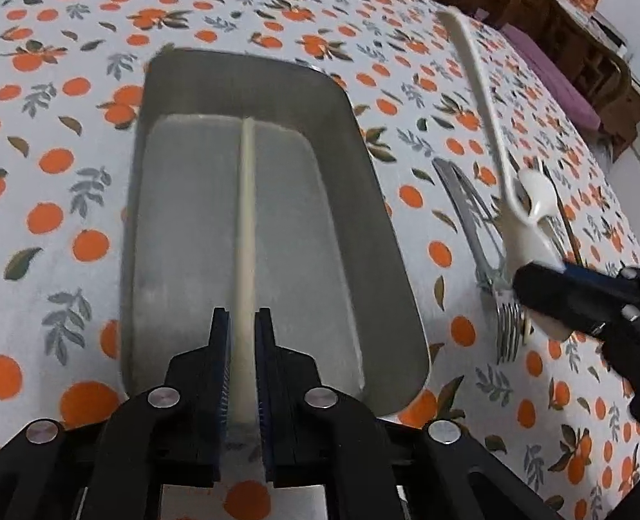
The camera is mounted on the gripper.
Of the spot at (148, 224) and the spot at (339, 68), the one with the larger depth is the spot at (339, 68).
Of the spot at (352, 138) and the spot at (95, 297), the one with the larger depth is the spot at (352, 138).
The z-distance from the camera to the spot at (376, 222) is 20 cm.
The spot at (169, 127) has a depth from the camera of 23 cm.
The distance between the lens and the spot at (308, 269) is 22 cm.
